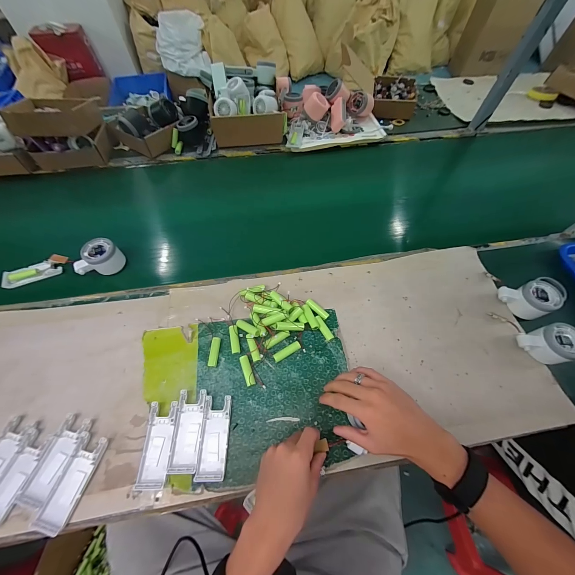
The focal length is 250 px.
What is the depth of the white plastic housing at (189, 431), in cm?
36.9
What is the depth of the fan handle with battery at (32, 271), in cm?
51.2
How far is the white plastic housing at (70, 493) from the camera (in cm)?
34.1
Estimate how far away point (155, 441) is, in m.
0.357
